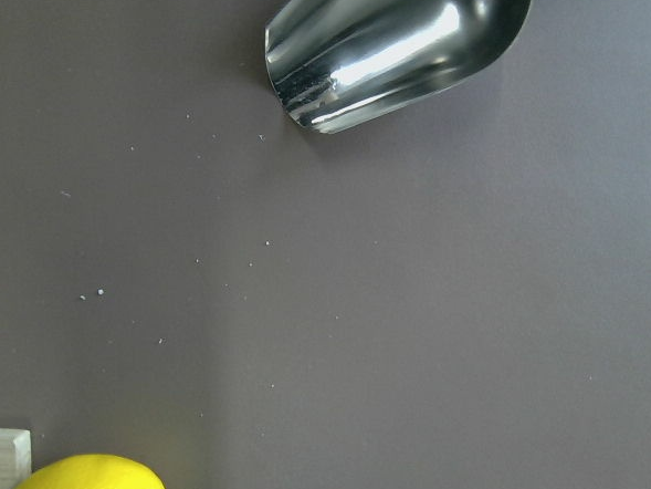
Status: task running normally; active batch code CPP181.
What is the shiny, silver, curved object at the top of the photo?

A metal scoop

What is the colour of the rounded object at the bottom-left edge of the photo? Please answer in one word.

Yellow

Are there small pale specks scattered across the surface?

Yes, there are.

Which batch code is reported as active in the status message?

The active batch code is CPP181.

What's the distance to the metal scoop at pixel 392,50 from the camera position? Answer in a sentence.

Measured from the camera, the metal scoop at pixel 392,50 is 0.283 m away.

